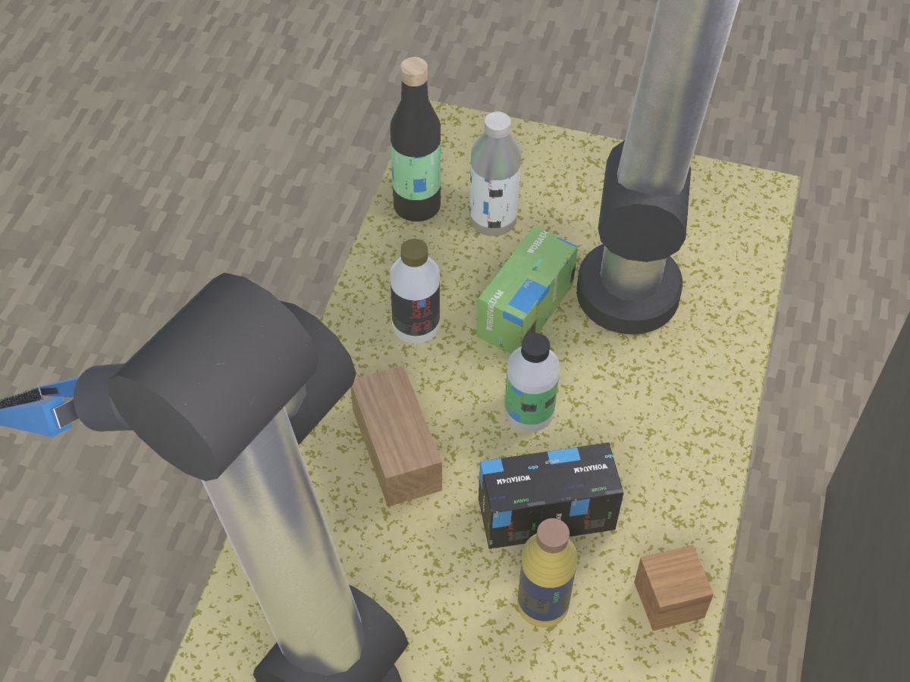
Tell me the distance from the viewpoint to the box at (549, 493). Measure in m. Number only.
1.34
how far is it the point at (590, 526) to the point at (98, 0)
Measure in m. Number only.
2.11
Depth difference? the bottle at (494, 177) vs. the point at (118, 426). Measure in m. Number only.
0.43
When you look at this photo, can you tell me which of the two, the block at (396, 436) or the point at (798, 247), is positioned farther away from the camera that took it?
point at (798, 247)
What depth would a depth sensor at the camera report for the point at (669, 606)? Measure in m. Number only.
1.30
how far away is the point at (98, 0) from the camera in this shot
Measure in m. Number only.
3.01
What is the distance between the bottle at (494, 177) and the box at (549, 493), measured point to point? Measure in m. Number only.
0.41
